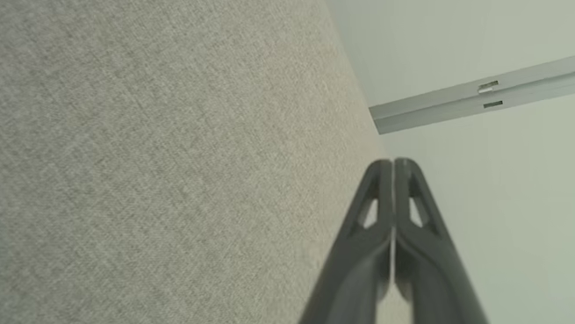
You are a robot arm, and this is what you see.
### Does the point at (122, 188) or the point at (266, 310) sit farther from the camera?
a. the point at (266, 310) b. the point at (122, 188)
a

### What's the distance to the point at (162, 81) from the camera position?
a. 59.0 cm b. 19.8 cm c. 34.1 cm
b

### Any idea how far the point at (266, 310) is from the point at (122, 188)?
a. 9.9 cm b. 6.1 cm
a

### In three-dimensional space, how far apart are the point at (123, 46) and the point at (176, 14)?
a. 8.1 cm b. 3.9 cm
b

